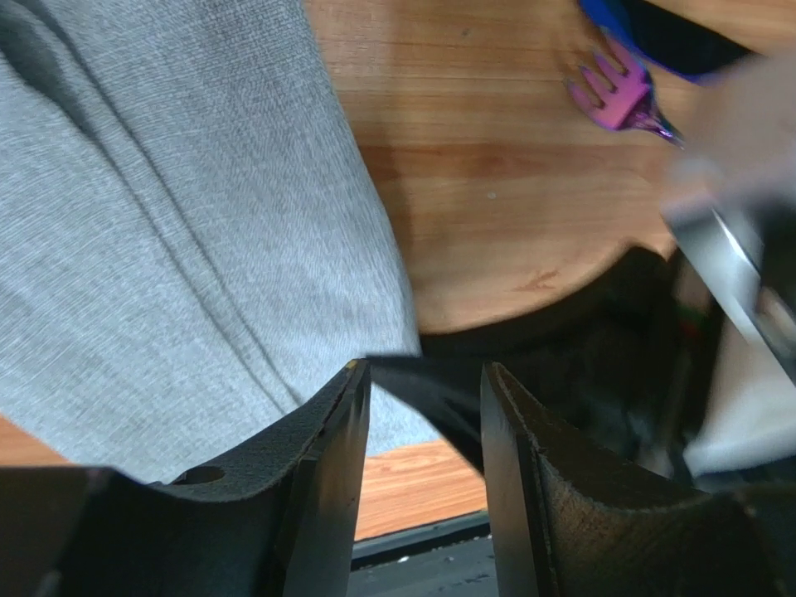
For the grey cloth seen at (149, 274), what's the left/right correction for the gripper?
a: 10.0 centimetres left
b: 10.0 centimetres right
a
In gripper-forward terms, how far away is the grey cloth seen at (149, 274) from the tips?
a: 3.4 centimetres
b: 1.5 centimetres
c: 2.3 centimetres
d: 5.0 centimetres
d
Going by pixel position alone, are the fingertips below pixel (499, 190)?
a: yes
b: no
a
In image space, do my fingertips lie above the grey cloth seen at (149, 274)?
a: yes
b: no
b
